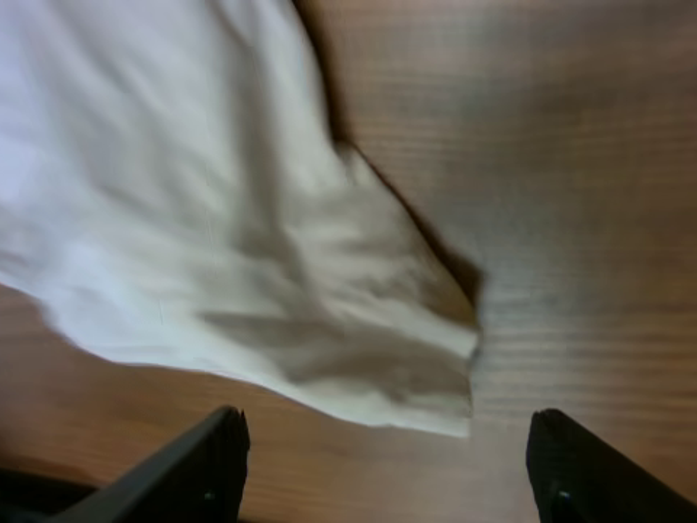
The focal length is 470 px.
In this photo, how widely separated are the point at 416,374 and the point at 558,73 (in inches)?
5.52

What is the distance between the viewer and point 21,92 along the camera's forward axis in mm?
236

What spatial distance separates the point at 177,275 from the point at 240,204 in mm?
46

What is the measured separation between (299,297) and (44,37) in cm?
16.2

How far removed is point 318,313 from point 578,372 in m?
0.122

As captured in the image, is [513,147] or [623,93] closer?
[623,93]

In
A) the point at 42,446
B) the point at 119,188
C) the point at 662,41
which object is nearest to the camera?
the point at 662,41

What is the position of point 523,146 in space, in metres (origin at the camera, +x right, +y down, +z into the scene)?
(0.066, -0.043, 0.172)

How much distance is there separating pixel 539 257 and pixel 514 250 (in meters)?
0.010

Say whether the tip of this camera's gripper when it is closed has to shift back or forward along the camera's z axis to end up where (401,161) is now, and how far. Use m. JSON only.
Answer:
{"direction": "forward", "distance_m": 0.096}

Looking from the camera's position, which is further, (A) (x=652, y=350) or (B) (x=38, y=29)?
(B) (x=38, y=29)

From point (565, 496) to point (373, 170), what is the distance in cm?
14.5

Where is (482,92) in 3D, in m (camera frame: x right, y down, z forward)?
(0.049, -0.062, 0.168)

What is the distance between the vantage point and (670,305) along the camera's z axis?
0.180m

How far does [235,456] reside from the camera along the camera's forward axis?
0.093m

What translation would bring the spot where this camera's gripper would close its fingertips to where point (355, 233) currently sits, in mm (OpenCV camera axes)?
(-4, -47, 109)

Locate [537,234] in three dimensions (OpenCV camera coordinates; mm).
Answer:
(77, -11, 185)

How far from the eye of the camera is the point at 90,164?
233 millimetres

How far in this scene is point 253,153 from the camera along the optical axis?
20.4 cm

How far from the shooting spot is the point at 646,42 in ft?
0.474

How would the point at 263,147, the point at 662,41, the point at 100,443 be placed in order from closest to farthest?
the point at 662,41
the point at 263,147
the point at 100,443

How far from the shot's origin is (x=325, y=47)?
18.0 cm

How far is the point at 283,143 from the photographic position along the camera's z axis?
0.655 feet

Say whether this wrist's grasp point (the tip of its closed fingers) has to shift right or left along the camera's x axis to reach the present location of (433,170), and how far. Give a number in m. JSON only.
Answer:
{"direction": "right", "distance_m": 0.027}

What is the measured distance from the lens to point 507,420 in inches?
9.15

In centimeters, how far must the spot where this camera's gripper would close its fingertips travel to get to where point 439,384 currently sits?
13.4

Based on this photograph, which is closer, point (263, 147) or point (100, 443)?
point (263, 147)
